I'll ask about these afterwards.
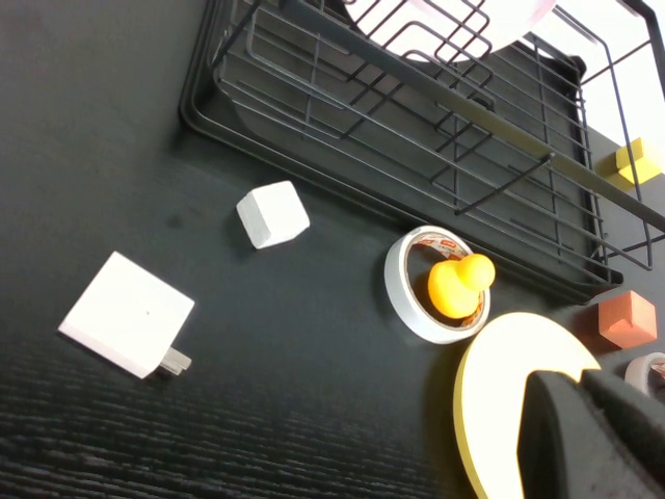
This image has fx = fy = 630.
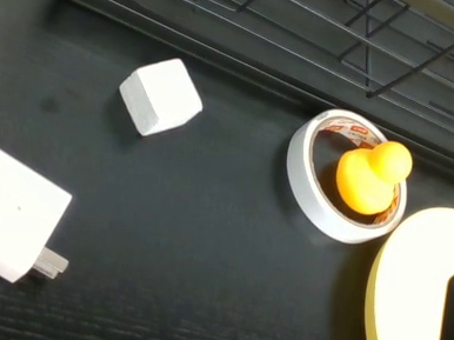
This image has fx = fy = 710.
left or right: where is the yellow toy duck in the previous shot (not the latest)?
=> right
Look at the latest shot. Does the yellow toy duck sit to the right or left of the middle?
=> right
